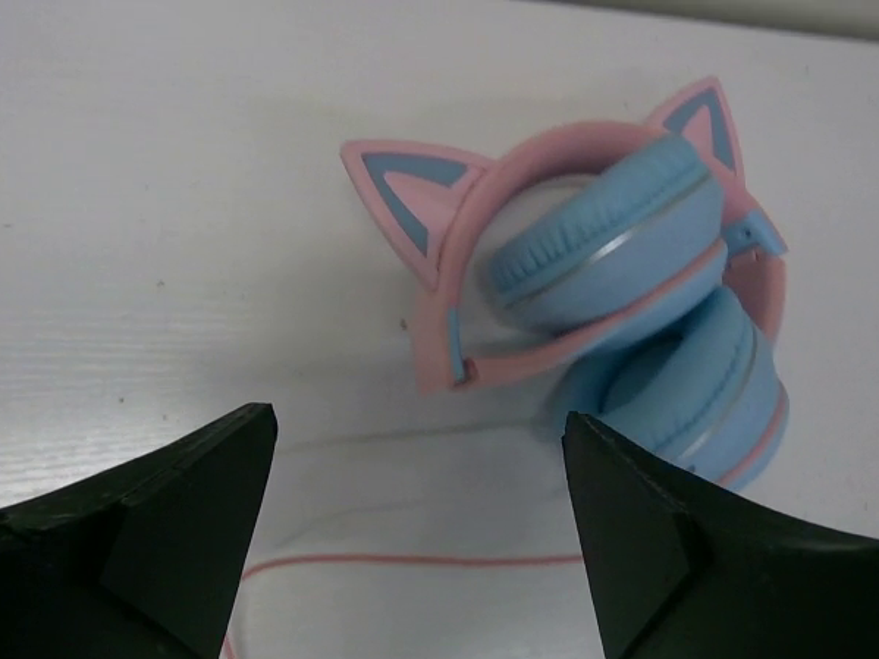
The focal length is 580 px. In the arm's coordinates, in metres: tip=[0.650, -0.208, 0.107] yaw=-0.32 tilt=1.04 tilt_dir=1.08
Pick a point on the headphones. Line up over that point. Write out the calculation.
Headphones: pixel (649, 278)
Spot straight below the gripper: (367, 425)
Offset right in the image ~ 0.075 m
Offset up in the image ~ 0.046 m
Image right, in the arm's axes = (cos(yaw), sin(yaw)) = (cos(-0.32), sin(-0.32)) = (0.949, -0.315)
Image up, in the arm's axes = (-sin(yaw), cos(yaw)) = (0.315, 0.949)
Move = offset right * image right + offset up * image up = 0.075 * (0.949, -0.315) + 0.046 * (0.315, 0.949) = (0.086, 0.020) m
Goal = tip + move = (0.650, -0.208) + (0.086, 0.020) = (0.736, -0.188) m
Length of the move = sqrt(0.086**2 + 0.020**2) = 0.088 m
Lined up already (within 0.02 m)? 0.088 >= 0.02, so no
